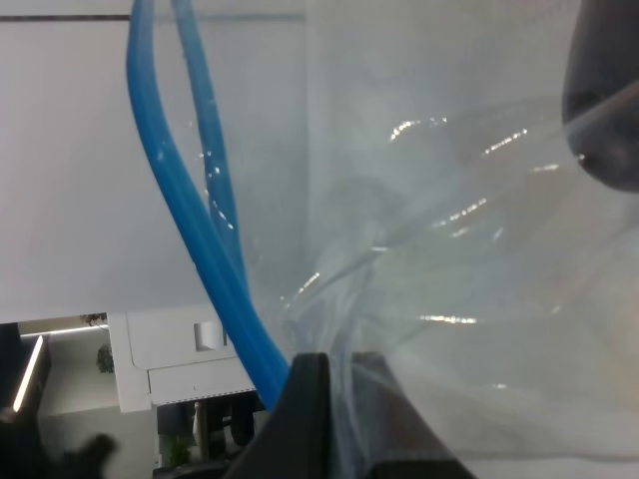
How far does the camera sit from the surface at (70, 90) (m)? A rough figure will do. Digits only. 0.66
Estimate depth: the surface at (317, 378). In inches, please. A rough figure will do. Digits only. 4
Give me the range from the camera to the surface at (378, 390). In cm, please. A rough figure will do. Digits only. 10
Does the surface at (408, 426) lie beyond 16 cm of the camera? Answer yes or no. no
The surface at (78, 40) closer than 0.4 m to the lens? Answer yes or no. no
